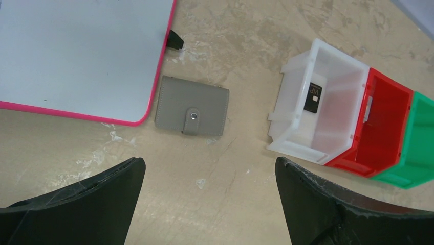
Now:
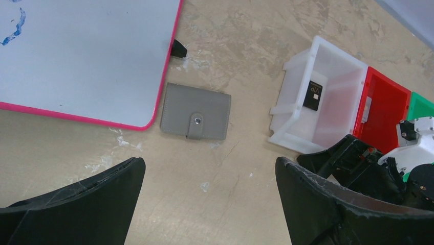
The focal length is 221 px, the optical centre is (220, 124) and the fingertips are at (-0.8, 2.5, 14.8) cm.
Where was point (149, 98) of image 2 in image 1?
[142, 94]
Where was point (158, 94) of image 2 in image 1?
[153, 88]
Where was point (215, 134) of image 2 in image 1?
[211, 130]
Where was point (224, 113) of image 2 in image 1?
[222, 108]
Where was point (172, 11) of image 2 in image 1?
[168, 1]
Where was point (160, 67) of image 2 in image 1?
[155, 61]
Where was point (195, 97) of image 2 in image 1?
[191, 92]
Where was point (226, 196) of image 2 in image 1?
[222, 193]
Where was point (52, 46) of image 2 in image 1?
[40, 36]
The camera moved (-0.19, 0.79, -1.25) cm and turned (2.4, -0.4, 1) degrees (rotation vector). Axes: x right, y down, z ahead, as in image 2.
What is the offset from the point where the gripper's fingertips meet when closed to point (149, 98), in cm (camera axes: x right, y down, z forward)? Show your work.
Same point in image 1: (142, 94)
Lens distortion: small
Without the rotation = (142, 94) rotated by (-2.4, 0.4, -1) degrees = (144, 105)
Disparity in y = 105 - 98 = 7 px, too small to triangulate
Estimated depth ~ 30.6 cm
Right of the camera = (x - centre x) * depth / focal length = (149 - 220) * 30.6 / 221 = -9.8 cm
Down from the camera = (y - centre y) * depth / focal length = (98 - 124) * 30.6 / 221 = -3.6 cm
Offset = (right, down, depth) - fingertips = (-9.8, -3.6, 30.6) - (-0.8, 2.5, 14.8) = (-9.0, -6.1, 15.8) cm
If I closed now, would that point be between the fingertips? no
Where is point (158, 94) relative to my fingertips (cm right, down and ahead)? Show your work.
Same point in image 1: (153, 88)
Lens distortion: small
Without the rotation = (153, 88) rotated by (-2.4, 0.4, -1) degrees = (155, 99)
Disparity in y = 99 - 94 = 5 px, too small to triangulate
Estimated depth ~ 31.8 cm
Right of the camera = (x - centre x) * depth / focal length = (158 - 220) * 31.8 / 221 = -8.9 cm
Down from the camera = (y - centre y) * depth / focal length = (94 - 124) * 31.8 / 221 = -4.3 cm
Offset = (right, down, depth) - fingertips = (-8.9, -4.3, 31.8) - (-0.8, 2.5, 14.8) = (-8.1, -6.8, 17.0) cm
If I closed now, would that point be between the fingertips? no
